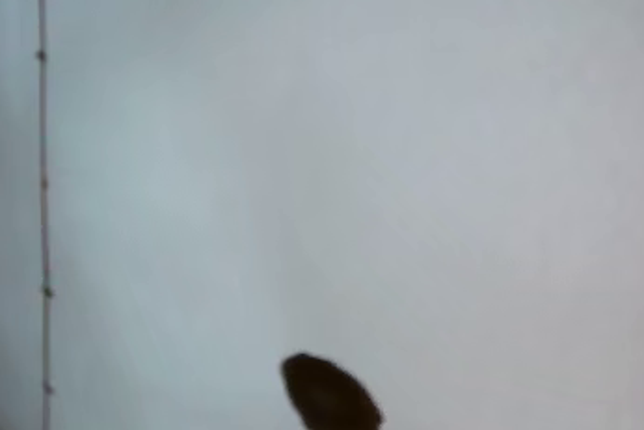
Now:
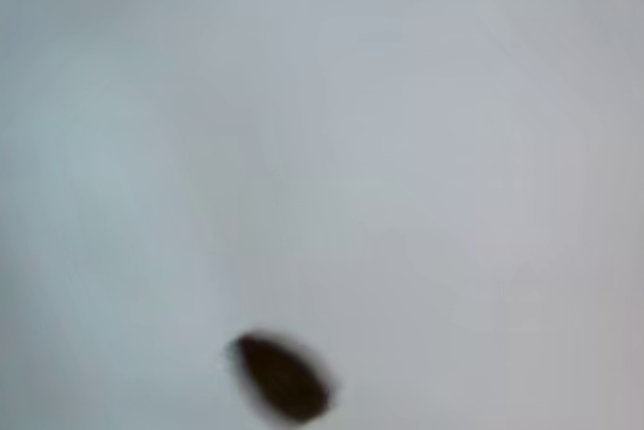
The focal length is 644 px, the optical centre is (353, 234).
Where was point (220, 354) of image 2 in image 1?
[272, 371]
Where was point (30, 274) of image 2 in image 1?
[98, 285]
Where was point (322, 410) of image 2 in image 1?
out of view
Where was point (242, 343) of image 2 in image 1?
[293, 361]
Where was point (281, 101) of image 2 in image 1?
[337, 120]
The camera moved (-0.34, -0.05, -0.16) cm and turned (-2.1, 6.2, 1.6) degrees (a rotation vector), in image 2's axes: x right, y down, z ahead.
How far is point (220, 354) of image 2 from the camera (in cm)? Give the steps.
Match in image 1: (272, 371)
Lens distortion: small
Corrected for the turn = (272, 371) rotated by (2.1, -6.2, -1.6) degrees = (204, 352)
Parallax in x = 204 - 220 = -16 px
Pixels from centre = 204 - 353 = -149 px
Depth = (focal length × move right - pixels from centre × move ahead) / parallax = (644 × (-0.34) - (-149) × (-0.16)) / (-16) = (-218.96 - 23.84) / (-16) = -242.8 / (-16) = 15.2 cm
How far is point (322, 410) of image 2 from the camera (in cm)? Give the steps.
Match in image 1: out of view, so can't triangulate
Depth by eye ≈ 13.7 cm
